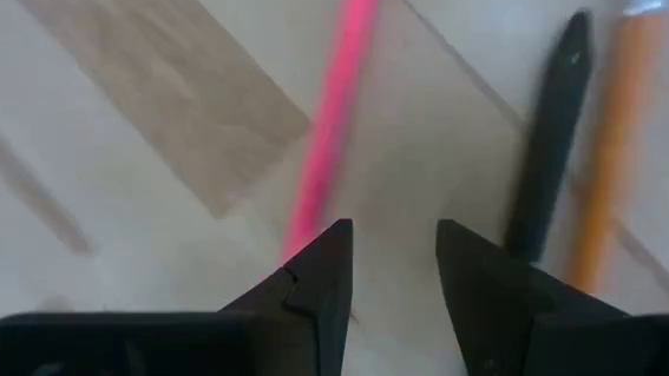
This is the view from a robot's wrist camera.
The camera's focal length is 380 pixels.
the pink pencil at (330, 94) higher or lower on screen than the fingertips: Higher
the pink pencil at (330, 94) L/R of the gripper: Left
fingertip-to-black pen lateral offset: Right 0.041 meters
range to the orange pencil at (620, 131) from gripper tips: 0.065 meters
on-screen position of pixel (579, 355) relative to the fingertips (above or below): Below
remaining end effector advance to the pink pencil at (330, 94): 0.018 meters
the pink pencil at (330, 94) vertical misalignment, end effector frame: Up 0.036 meters
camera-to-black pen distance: 0.102 meters
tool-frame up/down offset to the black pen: Up 0.029 meters
